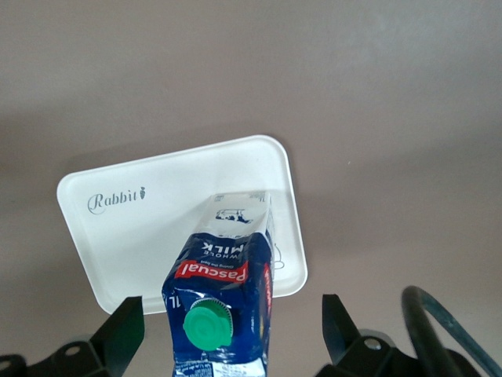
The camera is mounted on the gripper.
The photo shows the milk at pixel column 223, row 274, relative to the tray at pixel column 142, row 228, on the right.
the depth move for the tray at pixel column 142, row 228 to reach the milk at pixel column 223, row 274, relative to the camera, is closer
